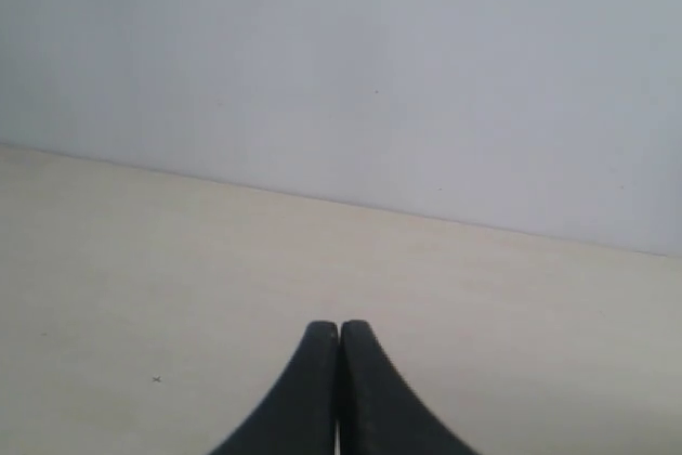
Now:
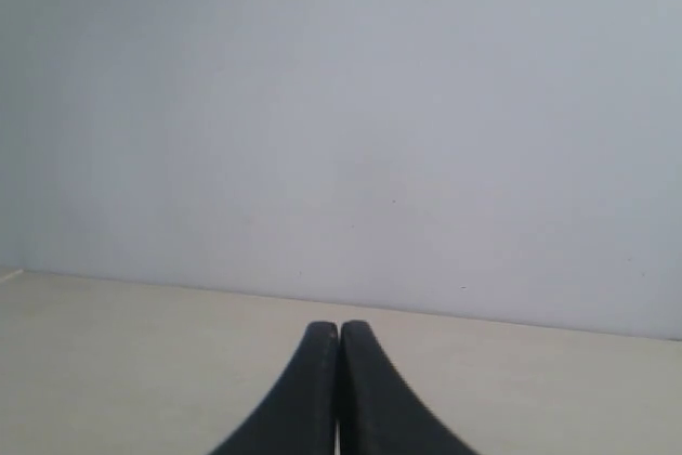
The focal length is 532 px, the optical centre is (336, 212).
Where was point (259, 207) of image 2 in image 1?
[231, 88]
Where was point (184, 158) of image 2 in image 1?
[148, 26]
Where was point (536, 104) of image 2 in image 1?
out of view
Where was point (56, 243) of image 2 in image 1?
[9, 112]
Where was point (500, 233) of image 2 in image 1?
[486, 133]
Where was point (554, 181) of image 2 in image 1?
[550, 80]
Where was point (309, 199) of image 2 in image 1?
[285, 83]
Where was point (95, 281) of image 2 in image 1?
[53, 156]
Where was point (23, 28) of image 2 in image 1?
out of view
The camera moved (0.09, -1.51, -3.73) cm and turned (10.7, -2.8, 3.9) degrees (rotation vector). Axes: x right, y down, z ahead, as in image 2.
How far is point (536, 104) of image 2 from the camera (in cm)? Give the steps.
Same point in image 1: out of view, so can't triangulate
Depth by eye: about 63.6 cm
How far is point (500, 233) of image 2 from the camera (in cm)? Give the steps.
Same point in image 1: (486, 133)
Lens distortion: small
With the camera's turn undone = (486, 133) rotated by (-10.7, 2.8, -3.9) degrees = (510, 222)
Parallax in y = 222 - 233 = -11 px
Pixels from centre = 222 - 212 = 10 px
Depth = (focal length * move down - pixels from centre * move ahead) / parallax = (532 * (-1.51) - 10 * (-3.73)) / (-11) = (-803.32 - (-37.3)) / (-11) = -766.02 / (-11) = 69.6 cm
